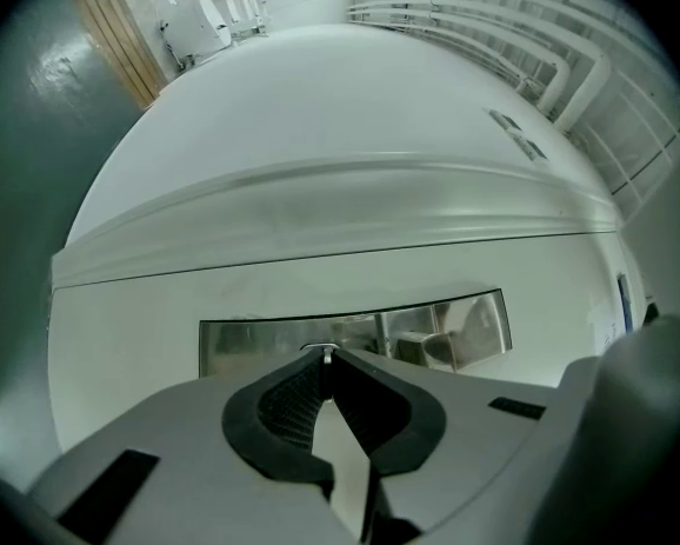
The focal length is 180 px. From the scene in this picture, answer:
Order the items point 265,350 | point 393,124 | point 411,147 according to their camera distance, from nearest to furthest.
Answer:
point 265,350 → point 411,147 → point 393,124

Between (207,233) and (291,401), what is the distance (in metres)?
0.191

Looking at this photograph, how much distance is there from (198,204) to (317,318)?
195 millimetres

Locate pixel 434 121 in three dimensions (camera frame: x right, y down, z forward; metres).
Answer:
(0.180, -0.273, 0.246)

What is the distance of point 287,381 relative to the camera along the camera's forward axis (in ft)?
0.221

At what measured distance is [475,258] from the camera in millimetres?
175

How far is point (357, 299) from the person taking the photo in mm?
158

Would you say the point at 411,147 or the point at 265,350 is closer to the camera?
the point at 265,350

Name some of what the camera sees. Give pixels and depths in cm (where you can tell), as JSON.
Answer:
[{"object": "plate", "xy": [421, 327], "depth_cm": 14.3}, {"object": "thin metal key", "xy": [326, 354]}]

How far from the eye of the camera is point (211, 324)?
14.5cm

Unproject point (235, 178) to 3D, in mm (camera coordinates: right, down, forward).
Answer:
(-121, -111, 172)

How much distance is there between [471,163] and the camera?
18.3 centimetres

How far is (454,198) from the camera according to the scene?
0.179 meters

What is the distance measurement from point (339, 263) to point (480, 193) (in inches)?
7.82

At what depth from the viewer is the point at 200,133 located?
240mm

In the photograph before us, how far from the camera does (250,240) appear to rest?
16.8cm

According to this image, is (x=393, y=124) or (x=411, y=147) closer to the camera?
(x=411, y=147)

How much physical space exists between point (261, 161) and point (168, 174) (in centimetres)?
18.6
